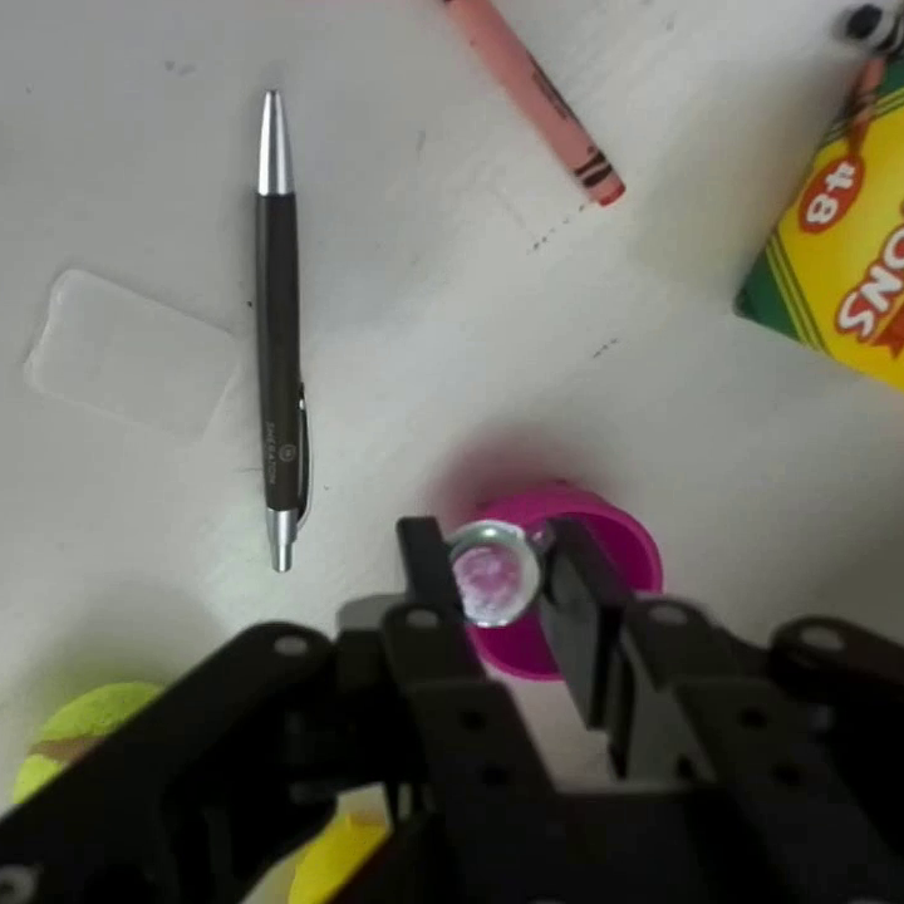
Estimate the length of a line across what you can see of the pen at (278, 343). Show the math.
Physical size: about 13.7 cm
Edges: (265, 92), (291, 565)
Size in the image = sqrt((291 - 265)^2 + (565 - 92)^2) = 474 px
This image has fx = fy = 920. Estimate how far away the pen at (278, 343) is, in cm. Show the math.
Distance = focal length * physical size / size in the image = 920 * 13.7 / 474 = 26.6 cm
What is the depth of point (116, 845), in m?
0.087
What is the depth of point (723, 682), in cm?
10.5
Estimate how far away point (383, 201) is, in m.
0.248
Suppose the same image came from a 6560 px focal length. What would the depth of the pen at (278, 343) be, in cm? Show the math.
Distance = focal length * physical size / size in the image = 6560 * 13.7 / 474 = 189.6 cm
